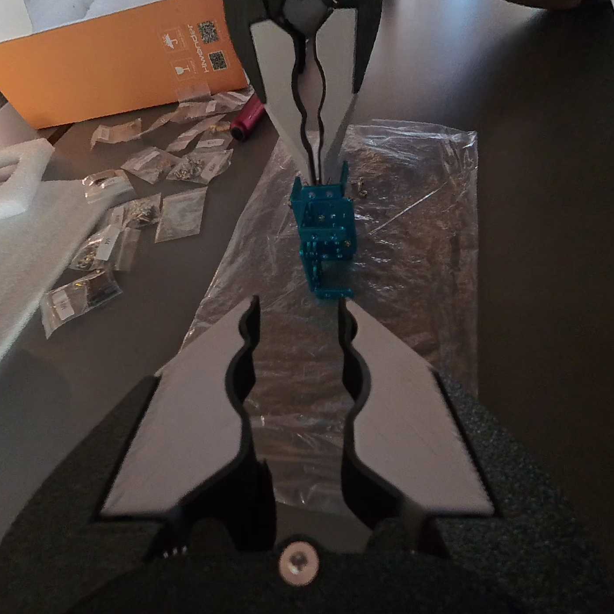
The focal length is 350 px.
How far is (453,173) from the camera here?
0.28 metres

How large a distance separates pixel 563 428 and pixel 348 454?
144 millimetres

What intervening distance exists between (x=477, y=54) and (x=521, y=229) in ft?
0.80

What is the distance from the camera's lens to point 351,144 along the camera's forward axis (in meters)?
0.32

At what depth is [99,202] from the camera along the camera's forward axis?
1.090 feet

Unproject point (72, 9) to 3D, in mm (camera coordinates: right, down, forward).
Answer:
(-329, -411, 527)

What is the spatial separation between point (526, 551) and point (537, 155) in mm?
295

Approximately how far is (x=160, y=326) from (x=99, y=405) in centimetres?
6.1

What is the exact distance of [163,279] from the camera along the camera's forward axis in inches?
10.45

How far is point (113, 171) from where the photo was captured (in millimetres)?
355

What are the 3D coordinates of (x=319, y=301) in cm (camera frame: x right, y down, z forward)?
(0.7, -0.2, 22.8)

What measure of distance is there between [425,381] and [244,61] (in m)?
0.23

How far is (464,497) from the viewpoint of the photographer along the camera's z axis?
6.2cm

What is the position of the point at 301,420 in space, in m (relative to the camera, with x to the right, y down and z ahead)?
(-0.004, 0.062, 0.184)

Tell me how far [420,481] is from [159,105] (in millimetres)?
497

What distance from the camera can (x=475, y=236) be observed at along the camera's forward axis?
0.776 feet

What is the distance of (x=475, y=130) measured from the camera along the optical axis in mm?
302

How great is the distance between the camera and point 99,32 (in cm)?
37.8
